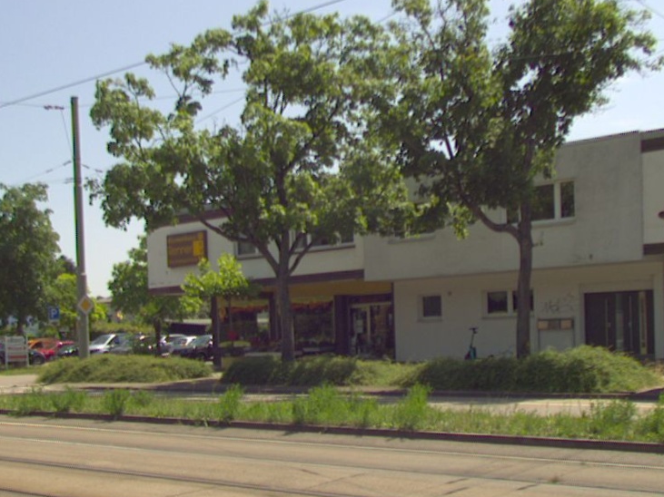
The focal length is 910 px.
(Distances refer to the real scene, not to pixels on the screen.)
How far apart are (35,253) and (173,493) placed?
1586 inches

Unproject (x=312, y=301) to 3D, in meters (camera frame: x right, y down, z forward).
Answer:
(-0.87, 2.17, 37.90)

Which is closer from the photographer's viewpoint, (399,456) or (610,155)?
(399,456)

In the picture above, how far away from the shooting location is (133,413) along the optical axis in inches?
621

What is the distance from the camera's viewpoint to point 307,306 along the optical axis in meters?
38.1

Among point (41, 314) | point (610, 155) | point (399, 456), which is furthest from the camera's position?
point (41, 314)

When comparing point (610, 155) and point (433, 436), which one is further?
point (610, 155)

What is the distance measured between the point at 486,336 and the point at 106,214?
14407 mm

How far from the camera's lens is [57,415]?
16829 mm

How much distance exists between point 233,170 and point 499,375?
33.8ft

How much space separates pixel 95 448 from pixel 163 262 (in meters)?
28.5

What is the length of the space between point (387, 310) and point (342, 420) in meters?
30.5

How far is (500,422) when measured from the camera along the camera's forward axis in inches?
483

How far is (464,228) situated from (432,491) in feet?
68.9

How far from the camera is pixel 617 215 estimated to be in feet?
93.4

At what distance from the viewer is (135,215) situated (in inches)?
1138

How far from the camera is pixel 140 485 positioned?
909 cm

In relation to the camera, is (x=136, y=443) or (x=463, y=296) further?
(x=463, y=296)

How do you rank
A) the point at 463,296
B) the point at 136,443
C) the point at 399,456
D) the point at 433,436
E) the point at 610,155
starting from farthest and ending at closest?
the point at 463,296 → the point at 610,155 → the point at 136,443 → the point at 433,436 → the point at 399,456

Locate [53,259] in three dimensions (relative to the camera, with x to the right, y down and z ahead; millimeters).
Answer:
(-15312, 572, 48915)

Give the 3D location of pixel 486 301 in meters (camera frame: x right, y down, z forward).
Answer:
(5.52, 1.91, 33.26)

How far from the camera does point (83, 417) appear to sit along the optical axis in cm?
1640

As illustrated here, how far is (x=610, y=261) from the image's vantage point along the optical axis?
93.6 ft
